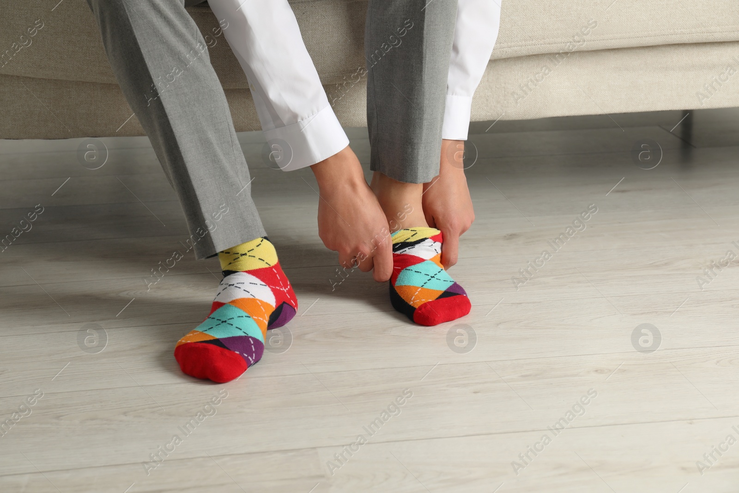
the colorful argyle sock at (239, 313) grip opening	8.2 centimetres
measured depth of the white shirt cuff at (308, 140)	124.6 centimetres
